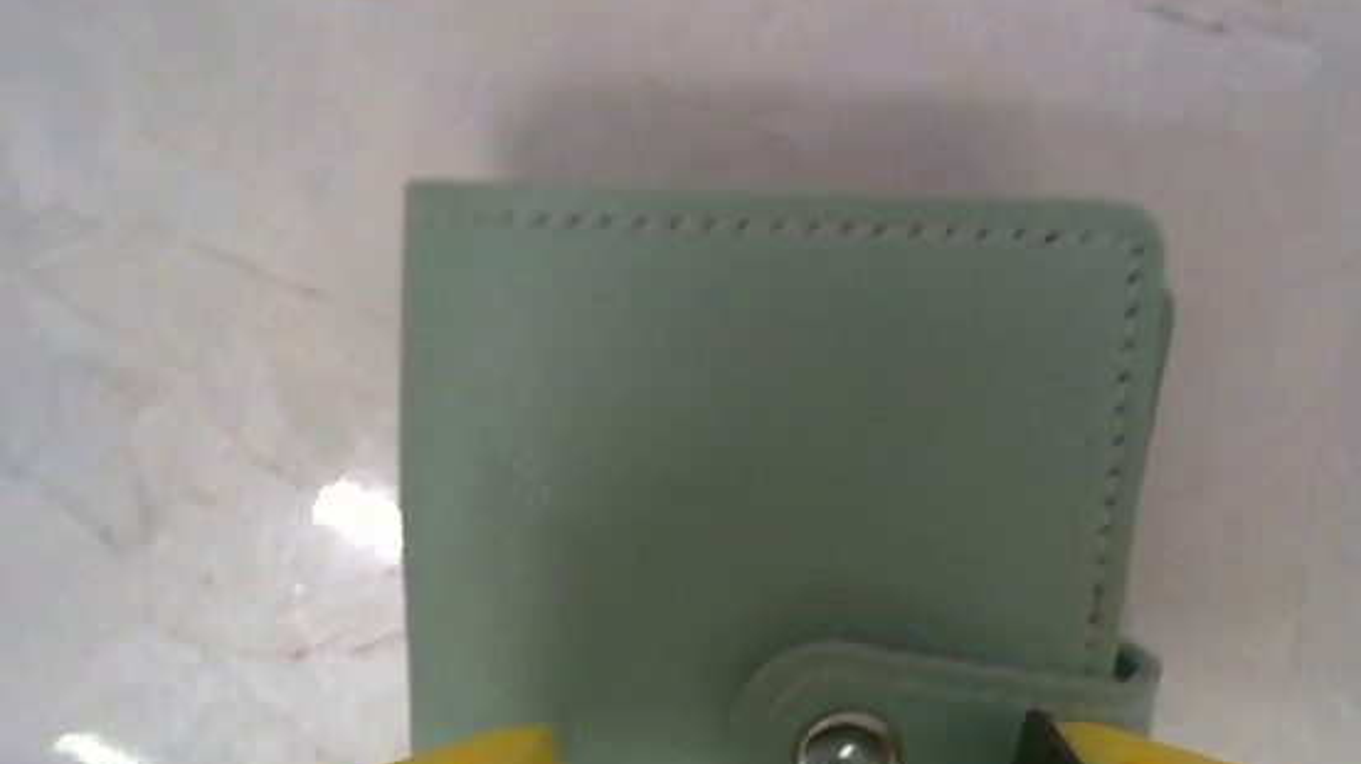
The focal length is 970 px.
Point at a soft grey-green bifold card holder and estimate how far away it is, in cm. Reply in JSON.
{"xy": [765, 467], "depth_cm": 9.2}
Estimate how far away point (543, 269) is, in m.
0.09
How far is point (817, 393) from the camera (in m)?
0.09
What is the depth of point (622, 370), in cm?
9.1
